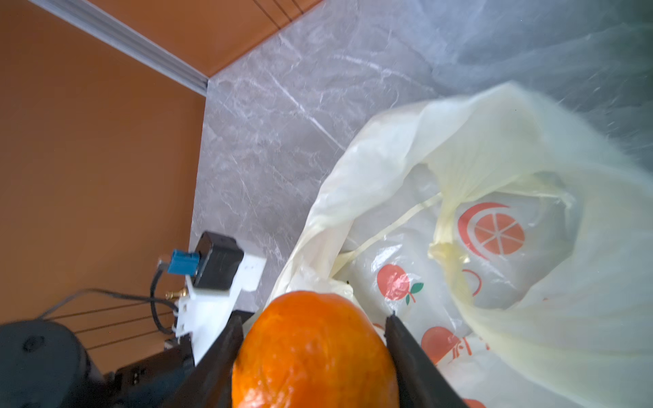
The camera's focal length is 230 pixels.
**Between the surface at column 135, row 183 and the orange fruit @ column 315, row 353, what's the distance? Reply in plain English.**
~70.4 cm

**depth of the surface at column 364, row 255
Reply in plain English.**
Looks like 33.8 cm.

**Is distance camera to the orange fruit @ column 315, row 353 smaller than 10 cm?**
yes

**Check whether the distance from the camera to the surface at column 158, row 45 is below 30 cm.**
no

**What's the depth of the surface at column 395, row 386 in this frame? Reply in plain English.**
Around 6.1 cm.

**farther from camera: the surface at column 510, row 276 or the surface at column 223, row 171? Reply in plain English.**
Probably the surface at column 223, row 171.

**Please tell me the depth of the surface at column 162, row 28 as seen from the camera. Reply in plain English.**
About 58.0 cm from the camera.

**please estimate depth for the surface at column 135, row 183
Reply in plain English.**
Approximately 58.5 cm.

